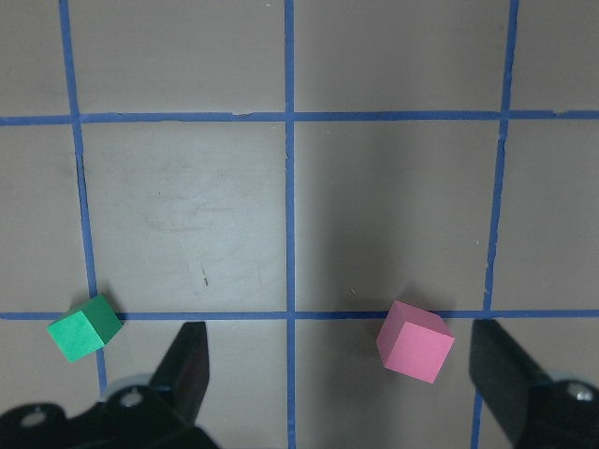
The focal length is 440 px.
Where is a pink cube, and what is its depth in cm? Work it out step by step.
Position in the image: (415, 340)
Edge pixels: (382, 328), (446, 356)
Size in the image = sqrt((446 - 382)^2 + (356 - 328)^2) = 70 px
True size ≈ 7.7 cm
Depth = focal length * true size / size in the image = 440 * 7.7 / 70 = 48.4 cm
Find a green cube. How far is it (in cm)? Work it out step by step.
Position in the image: (88, 326)
Edge pixels: (72, 308), (98, 348)
Size in the image = sqrt((98 - 72)^2 + (348 - 308)^2) = 48 px
True size ≈ 5.2 cm
Depth = focal length * true size / size in the image = 440 * 5.2 / 48 = 47.7 cm
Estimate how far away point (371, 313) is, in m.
0.53
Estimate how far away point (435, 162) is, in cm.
48.9
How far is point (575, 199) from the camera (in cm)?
49.9
